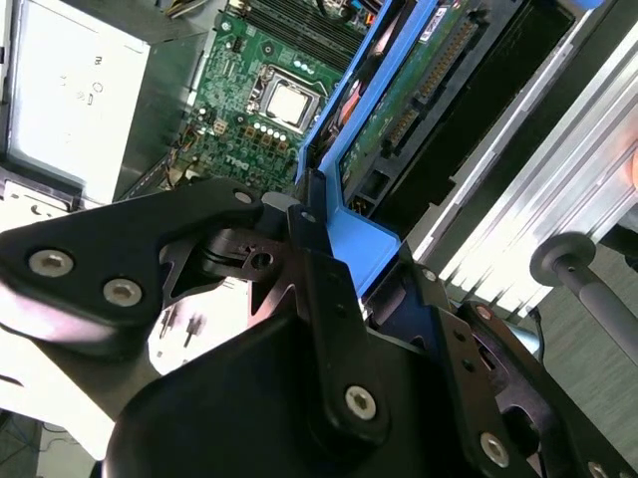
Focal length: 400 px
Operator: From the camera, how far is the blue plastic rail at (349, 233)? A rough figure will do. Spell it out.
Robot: thirteen centimetres
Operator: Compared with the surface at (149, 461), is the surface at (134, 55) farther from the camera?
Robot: yes
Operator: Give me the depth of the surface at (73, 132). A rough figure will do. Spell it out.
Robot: twenty-eight centimetres
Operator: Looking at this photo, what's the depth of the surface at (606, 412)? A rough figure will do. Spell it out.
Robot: one hundred ninety-nine centimetres
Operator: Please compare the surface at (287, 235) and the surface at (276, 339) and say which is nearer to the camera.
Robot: the surface at (276, 339)
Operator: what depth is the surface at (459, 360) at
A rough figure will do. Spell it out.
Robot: nine centimetres
